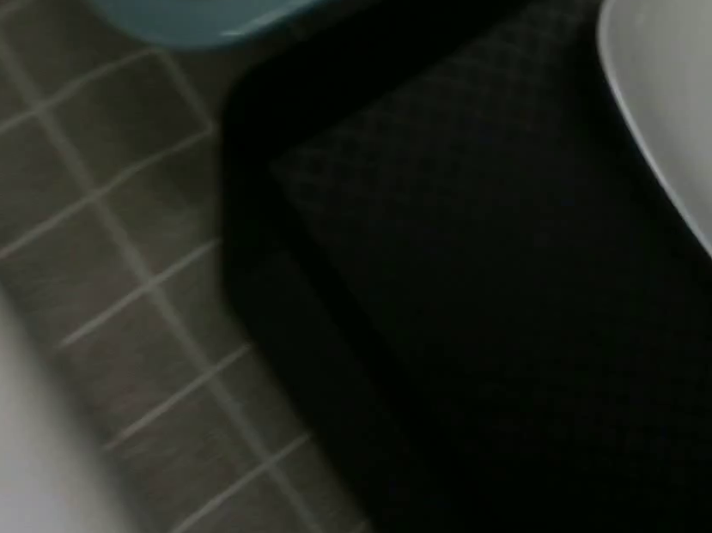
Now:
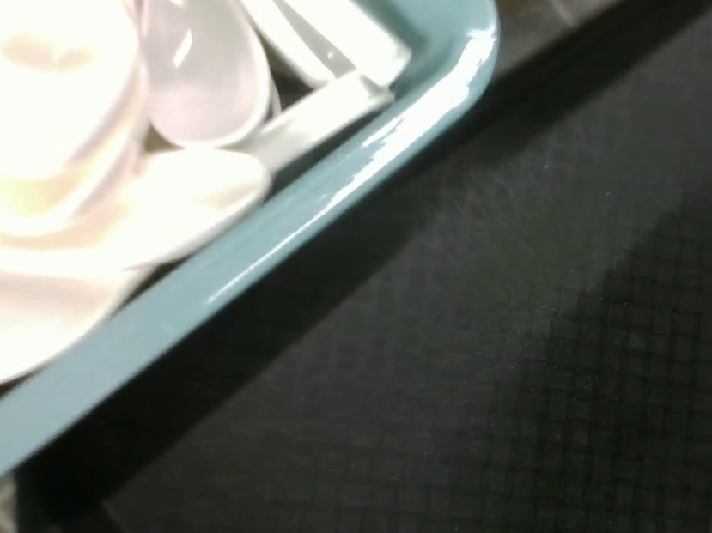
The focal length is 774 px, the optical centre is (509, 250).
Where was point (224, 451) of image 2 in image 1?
[403, 119]
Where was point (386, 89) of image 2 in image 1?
out of view
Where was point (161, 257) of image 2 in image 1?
out of view
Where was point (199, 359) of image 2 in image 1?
[387, 36]
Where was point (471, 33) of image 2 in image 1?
out of view
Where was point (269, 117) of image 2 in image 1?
out of view
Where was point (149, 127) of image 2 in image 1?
out of view
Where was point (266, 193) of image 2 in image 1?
out of view
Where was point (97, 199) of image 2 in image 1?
out of view
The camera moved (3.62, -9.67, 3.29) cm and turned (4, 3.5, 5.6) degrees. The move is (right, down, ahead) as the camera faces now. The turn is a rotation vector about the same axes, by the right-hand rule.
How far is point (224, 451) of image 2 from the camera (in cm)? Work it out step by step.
In image 1: (403, 119)
Lens distortion: small
Without the rotation = (403, 119) rotated by (-4, -3.5, -5.6) degrees = (346, 186)
Shift in y = 186 - 451 = -265 px
Pixels from centre = 186 - 250 = -64 px
Depth = (focal length * move down - pixels from centre * move ahead) / shift = (774 * (-9.67) - (-64) * 3.29) / (-265) = (-7484.58 - (-210.56)) / (-265) = -7274.02 / (-265) = 27.4 cm
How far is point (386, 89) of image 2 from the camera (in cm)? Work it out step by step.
In image 1: out of view, so can't triangulate
Estimated depth ≈ 24.7 cm
